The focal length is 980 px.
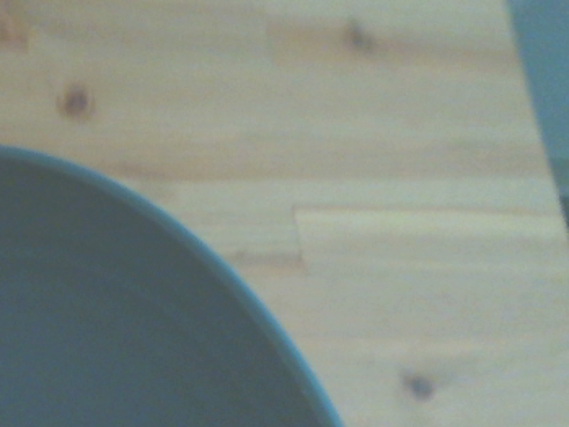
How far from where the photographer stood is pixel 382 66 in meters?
0.64

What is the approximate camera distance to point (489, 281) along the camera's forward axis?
58.4cm

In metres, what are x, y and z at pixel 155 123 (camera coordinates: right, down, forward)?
(-0.073, -0.052, 0.561)

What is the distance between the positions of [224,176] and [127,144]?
0.06 meters

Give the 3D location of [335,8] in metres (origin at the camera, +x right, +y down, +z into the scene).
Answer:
(0.032, -0.131, 0.646)

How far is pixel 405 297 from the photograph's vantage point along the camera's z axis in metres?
0.56

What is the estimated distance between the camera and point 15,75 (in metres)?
0.55

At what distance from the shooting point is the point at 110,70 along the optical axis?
22.34 inches

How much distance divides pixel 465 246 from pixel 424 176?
0.162ft

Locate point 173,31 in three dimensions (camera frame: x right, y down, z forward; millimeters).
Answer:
(-67, -110, 596)

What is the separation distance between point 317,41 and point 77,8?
0.494ft

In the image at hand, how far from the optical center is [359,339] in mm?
537

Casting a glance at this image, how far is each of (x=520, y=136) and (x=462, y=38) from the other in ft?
0.26

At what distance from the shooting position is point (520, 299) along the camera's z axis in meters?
0.58

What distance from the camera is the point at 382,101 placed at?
62.3 centimetres

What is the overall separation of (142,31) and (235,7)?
0.07 m

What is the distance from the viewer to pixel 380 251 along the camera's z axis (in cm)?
56.9

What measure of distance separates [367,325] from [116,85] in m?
0.20
